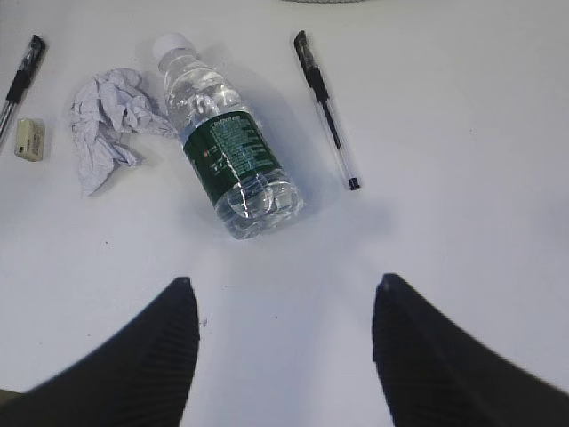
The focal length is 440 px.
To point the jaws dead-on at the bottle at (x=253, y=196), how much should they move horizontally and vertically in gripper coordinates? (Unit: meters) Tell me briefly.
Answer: Move the gripper 0.017 m left and 0.053 m down.
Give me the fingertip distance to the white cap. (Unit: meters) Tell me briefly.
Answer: Close to 0.293 m.
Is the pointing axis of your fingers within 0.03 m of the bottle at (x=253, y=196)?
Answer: no
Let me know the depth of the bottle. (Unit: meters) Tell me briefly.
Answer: Maybe 0.305 m.
